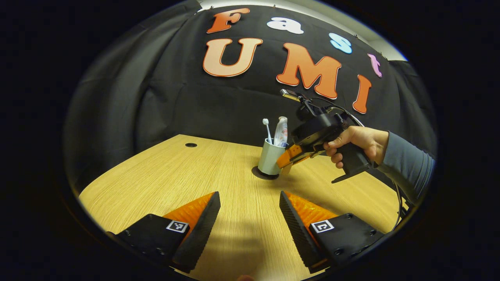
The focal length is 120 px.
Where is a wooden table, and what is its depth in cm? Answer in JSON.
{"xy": [176, 176], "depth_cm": 28.4}
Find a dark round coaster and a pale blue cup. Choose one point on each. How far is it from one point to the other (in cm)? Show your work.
Dark round coaster: at (265, 176), depth ≈ 37.6 cm
Pale blue cup: at (268, 157), depth ≈ 34.5 cm
Gap in the image plane ≈ 7.3 cm
Depth gap = 37.6 − 34.5 = 3.1 cm
Distance = √(gap in the image plane² + depth gap²) = √(7.3² + 3.1²) = 7.9 cm
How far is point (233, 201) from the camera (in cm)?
24.3
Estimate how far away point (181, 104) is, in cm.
57.3
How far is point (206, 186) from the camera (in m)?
0.279
